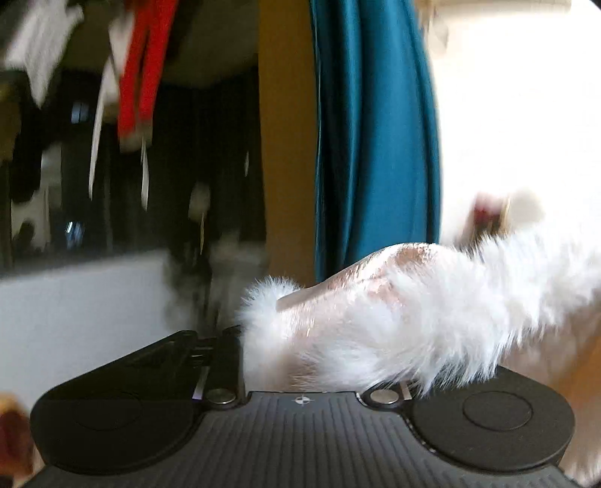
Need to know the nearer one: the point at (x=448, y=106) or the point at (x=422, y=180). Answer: the point at (x=422, y=180)
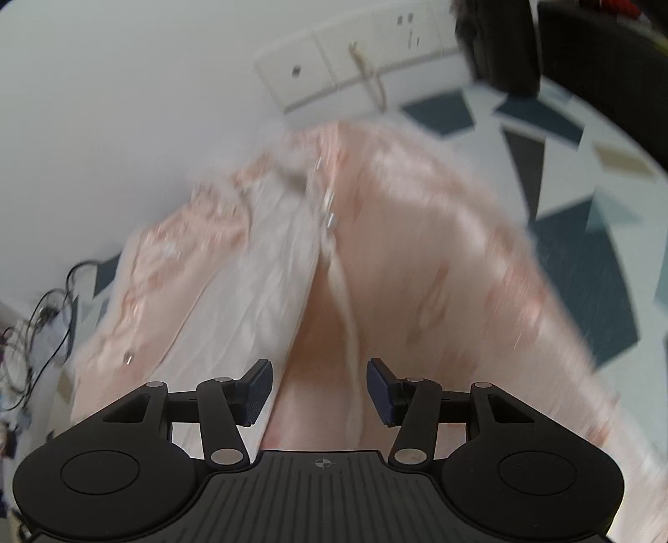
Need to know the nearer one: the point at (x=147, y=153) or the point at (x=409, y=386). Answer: the point at (x=409, y=386)
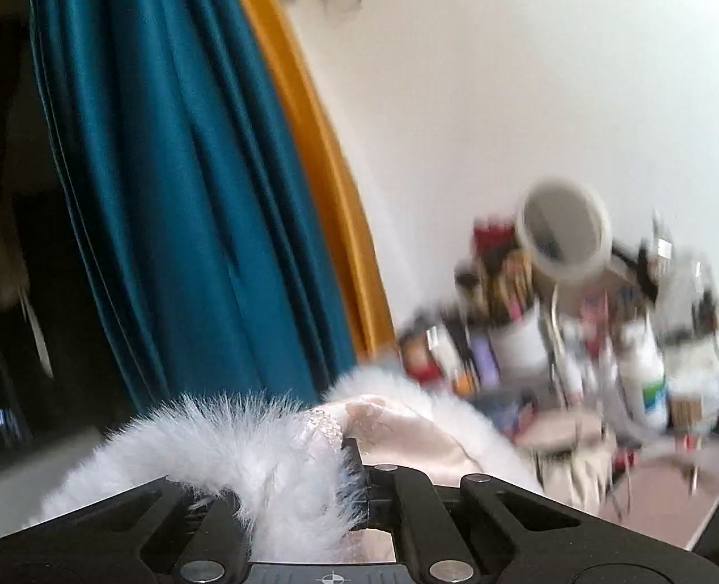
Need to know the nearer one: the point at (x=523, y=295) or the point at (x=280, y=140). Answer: the point at (x=280, y=140)
